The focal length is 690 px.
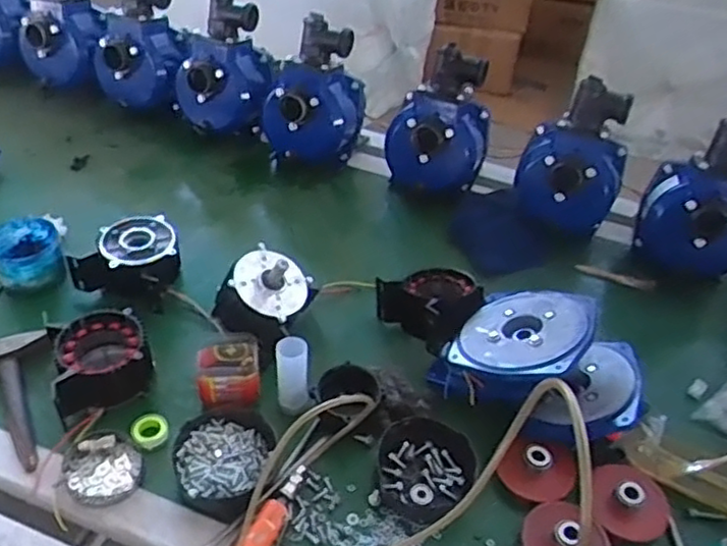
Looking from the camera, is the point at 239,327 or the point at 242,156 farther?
the point at 242,156

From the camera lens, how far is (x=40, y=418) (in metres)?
1.040

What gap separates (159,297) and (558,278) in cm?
79.0

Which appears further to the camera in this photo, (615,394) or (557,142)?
(557,142)

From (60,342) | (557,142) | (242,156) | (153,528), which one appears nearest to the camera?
(153,528)

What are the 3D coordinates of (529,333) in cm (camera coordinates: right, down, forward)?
(25.4, 9.3, 106.0)

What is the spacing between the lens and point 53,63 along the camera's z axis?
1.631 meters

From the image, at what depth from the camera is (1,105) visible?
69.39 inches

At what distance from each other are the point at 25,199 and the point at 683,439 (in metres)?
1.376

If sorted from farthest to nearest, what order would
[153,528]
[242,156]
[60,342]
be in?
[242,156] > [60,342] > [153,528]

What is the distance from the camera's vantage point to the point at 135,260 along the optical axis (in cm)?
117.3

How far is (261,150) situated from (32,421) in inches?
33.01

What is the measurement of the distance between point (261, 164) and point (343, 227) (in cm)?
28.9

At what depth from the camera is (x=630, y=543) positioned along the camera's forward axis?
3.046ft

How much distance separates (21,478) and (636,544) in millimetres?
852

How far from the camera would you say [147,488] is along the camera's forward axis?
980 mm

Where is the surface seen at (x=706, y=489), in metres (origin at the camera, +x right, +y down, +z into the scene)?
(0.482, 0.305, 0.977)

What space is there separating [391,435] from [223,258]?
68.1 centimetres

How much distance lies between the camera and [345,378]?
107.5 cm

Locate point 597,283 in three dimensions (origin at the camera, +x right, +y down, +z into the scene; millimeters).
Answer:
(476, 22, 1414)

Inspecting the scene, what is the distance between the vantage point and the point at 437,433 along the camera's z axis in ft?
3.419

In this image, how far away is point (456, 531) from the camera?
3.134 ft

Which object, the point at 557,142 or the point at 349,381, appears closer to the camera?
the point at 349,381
